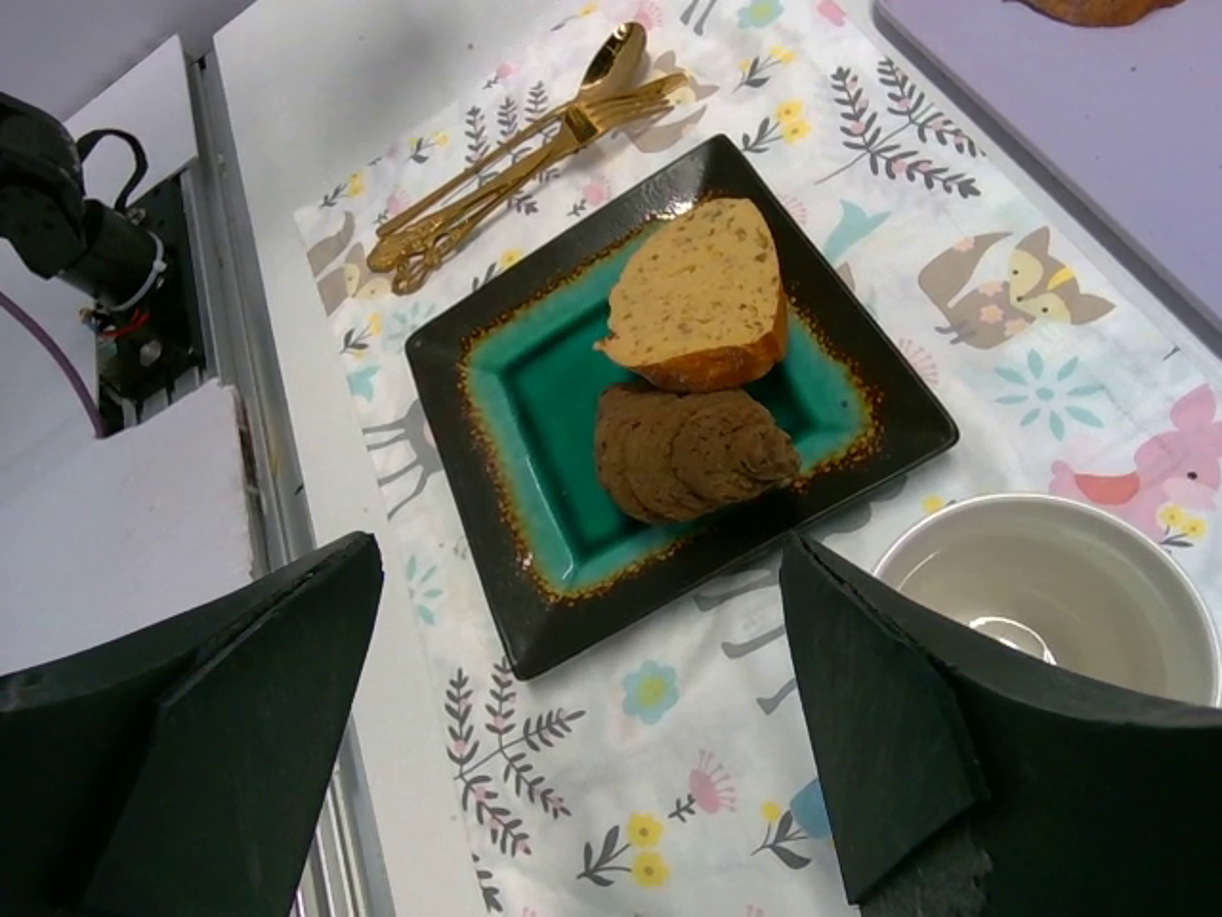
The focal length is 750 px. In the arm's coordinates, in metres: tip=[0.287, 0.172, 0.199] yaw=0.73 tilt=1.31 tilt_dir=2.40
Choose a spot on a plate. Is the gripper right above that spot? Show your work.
Plate: pixel (510, 373)
Going straight down, the gripper lands at: (752, 676)
Offset right in the picture ≈ -0.116 m
Offset up in the picture ≈ 0.159 m
Picture right, in the arm's axes = (cos(yaw), sin(yaw)) = (cos(0.73), sin(0.73)) = (0.745, 0.667)
Picture up, in the arm's axes = (-sin(yaw), cos(yaw)) = (-0.667, 0.745)
Move = offset right · picture right + offset up · picture up = -0.116 · (0.745, 0.667) + 0.159 · (-0.667, 0.745) = (-0.192, 0.041) m
New position = tip + move = (0.287, 0.172) + (-0.192, 0.041) = (0.095, 0.213) m
Distance to move = √((-0.192)² + 0.041²) = 0.196 m
Lined up (within 0.02 m)? 0.196 ≥ 0.02, so no
